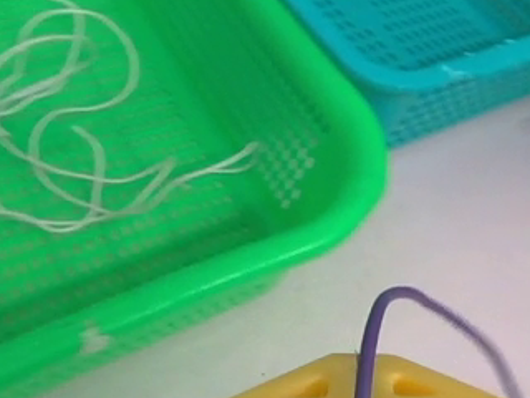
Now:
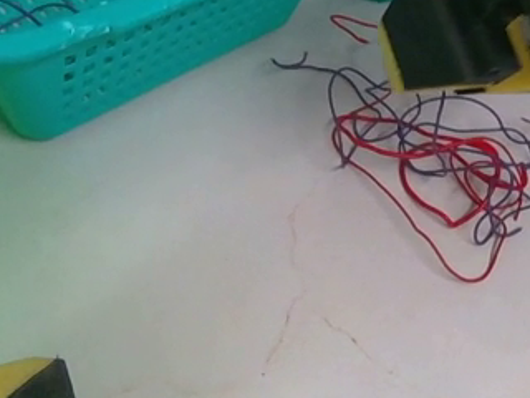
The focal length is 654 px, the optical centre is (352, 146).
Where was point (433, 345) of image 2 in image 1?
out of view
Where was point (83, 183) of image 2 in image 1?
[393, 200]
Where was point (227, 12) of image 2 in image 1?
[525, 72]
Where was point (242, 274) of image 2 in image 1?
[527, 299]
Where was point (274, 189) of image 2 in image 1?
out of view
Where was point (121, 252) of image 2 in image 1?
[428, 263]
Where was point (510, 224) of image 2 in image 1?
out of view
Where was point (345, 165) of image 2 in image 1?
out of view
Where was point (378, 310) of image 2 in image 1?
out of view
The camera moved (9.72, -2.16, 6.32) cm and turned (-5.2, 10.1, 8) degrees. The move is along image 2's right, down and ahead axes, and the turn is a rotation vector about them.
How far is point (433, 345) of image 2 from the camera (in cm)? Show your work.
Same point in image 1: out of view, so can't triangulate
Depth ~ 32.6 cm
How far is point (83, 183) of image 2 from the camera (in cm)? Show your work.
Same point in image 1: (393, 200)
Lens distortion: small
Corrected for the turn = (393, 200) rotated by (5.2, -10.1, -8) degrees = (281, 142)
Disparity in x = 281 - 83 = 198 px
Pixels from centre = 281 - 352 = -71 px
Depth = (focal length * move right - pixels from centre * move ahead) / disparity = (654 * 9.72 - (-71) * 6.32) / 198 = (6356.88 - (-448.72)) / 198 = 6805.6 / 198 = 34.4 cm
